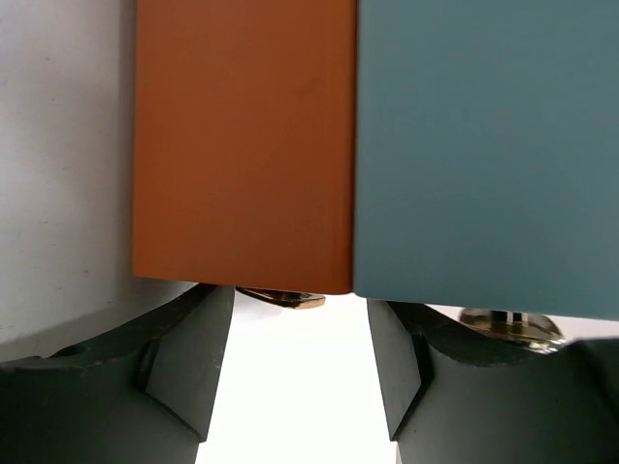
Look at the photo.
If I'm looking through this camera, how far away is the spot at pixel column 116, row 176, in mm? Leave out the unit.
118
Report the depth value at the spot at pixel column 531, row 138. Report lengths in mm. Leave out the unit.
73
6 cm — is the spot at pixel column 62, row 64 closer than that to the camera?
no
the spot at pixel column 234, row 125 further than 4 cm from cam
yes
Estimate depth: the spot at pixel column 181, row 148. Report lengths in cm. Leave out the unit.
11
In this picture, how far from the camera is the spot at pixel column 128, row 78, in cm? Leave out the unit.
12
